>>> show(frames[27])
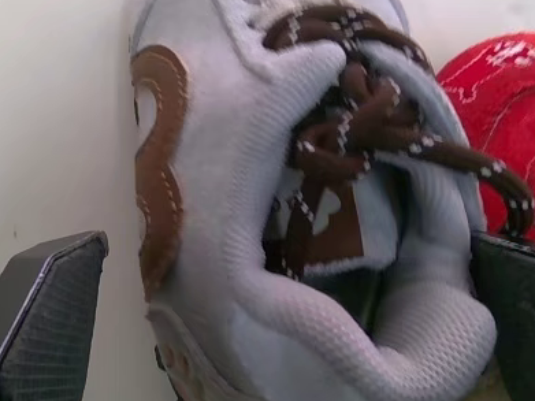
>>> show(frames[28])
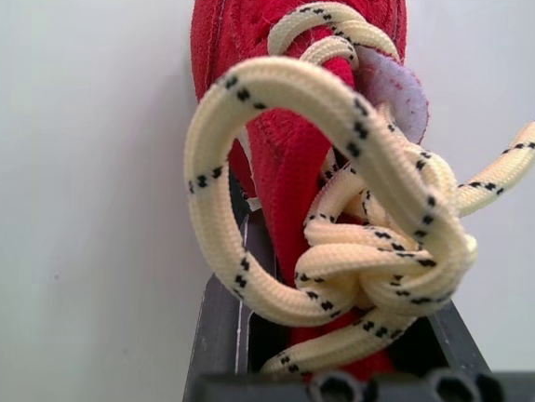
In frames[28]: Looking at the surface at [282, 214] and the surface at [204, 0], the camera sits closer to the surface at [282, 214].
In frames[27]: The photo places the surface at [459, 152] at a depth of 8.8 cm.
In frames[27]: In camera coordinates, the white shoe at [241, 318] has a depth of 7.4 cm.
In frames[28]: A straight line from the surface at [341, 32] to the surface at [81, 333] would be 11.3 cm long.
